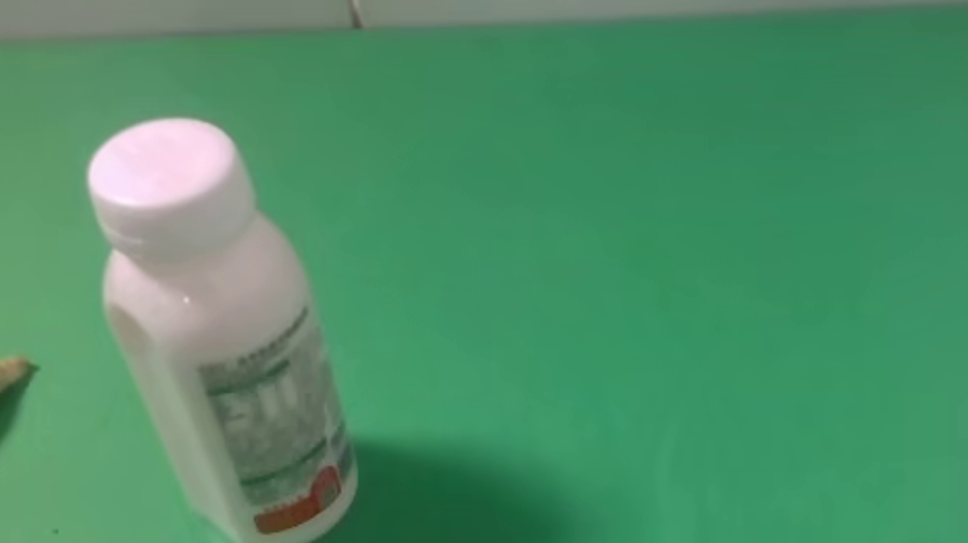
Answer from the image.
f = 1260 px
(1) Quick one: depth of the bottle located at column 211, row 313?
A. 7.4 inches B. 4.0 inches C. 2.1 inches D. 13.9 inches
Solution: D
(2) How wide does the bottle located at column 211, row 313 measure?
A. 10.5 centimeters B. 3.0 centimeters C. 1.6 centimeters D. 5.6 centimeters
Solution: D
